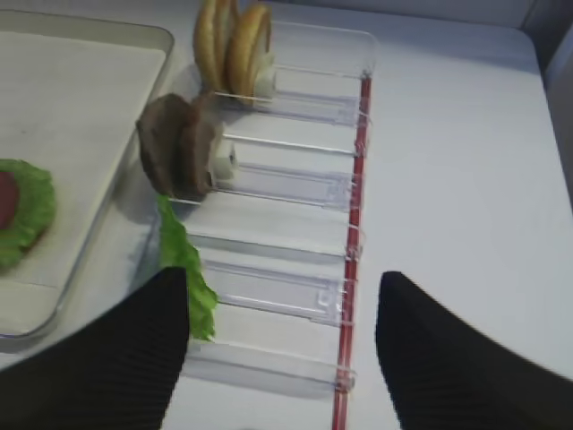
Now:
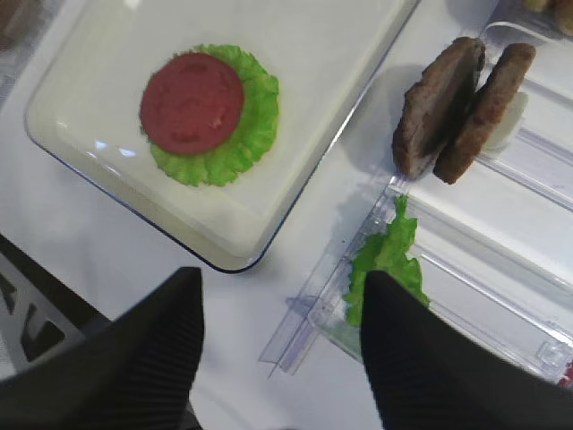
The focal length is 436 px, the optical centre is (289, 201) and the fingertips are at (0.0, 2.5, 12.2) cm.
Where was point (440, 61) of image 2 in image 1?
[154, 102]
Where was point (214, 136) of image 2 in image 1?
out of view
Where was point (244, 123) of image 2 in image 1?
[22, 209]
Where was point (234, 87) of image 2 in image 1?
[8, 185]
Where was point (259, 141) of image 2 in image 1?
[38, 217]
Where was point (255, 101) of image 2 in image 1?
[30, 190]
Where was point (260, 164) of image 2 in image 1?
[46, 244]
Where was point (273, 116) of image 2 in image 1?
[49, 196]
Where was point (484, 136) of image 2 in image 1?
[194, 132]
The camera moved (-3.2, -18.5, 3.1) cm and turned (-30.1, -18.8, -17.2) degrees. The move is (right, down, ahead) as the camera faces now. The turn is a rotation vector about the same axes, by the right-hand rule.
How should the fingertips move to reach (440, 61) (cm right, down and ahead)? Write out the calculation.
Same point in image 1: (154, 102)
Lens distortion: small
Corrected for the turn = (154, 102) rotated by (30.1, 18.8, 17.2) degrees = (370, -218)
Shift in y = -218 - 61 = -279 px
Pixels from centre = -218 - 201 = -419 px
Depth = (focal length · move down - pixels from centre · move ahead) / shift = (436 · (-18.5) - (-419) · 3.1) / (-279) = (-8066 - (-1298.9)) / (-279) = -6767.1 / (-279) = 24.3 cm
Right of the camera = (x - centre x) · depth / focal length = (440 - 289) · 24.3 / 436 = 8.4 cm
Down from the camera = (y - centre y) · depth / focal length = (61 - 201) · 24.3 / 436 = -7.8 cm
Offset = (right, down, depth) - fingertips = (8.4, -7.8, 24.3) - (0.0, 2.5, 12.2) = (8.4, -10.3, 12.1) cm
Would the fingertips close on that exact spot? no
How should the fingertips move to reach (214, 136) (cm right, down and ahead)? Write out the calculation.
Same point in image 1: out of view, so can't triangulate
Depth ≈ 33.7 cm
Right of the camera = (x - centre x) · depth / focal length = (214 - 289) · 33.7 / 436 = -5.8 cm
Down from the camera = (y - centre y) · depth / focal length = (136 - 201) · 33.7 / 436 = -5.0 cm
Offset = (right, down, depth) - fingertips = (-5.8, -5.0, 33.7) - (0.0, 2.5, 12.2) = (-5.8, -7.5, 21.5) cm
Would the fingertips close on that exact spot? no
